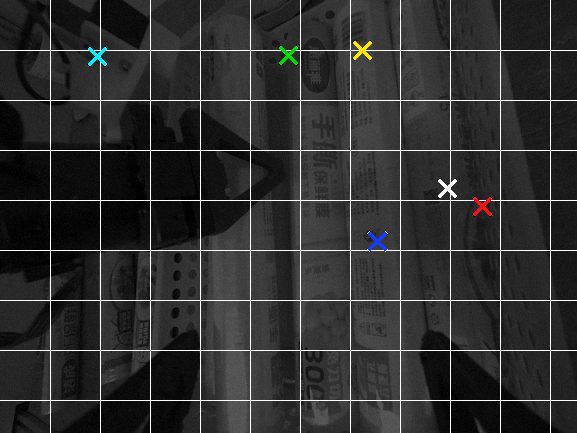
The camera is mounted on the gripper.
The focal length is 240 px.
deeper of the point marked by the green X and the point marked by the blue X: the point marked by the green X
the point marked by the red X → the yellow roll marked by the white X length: 0.02 m
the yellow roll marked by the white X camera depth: 0.14 m
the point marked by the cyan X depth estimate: 0.14 m
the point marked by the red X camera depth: 0.14 m
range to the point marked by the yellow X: 0.18 m
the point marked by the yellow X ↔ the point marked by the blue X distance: 0.13 m
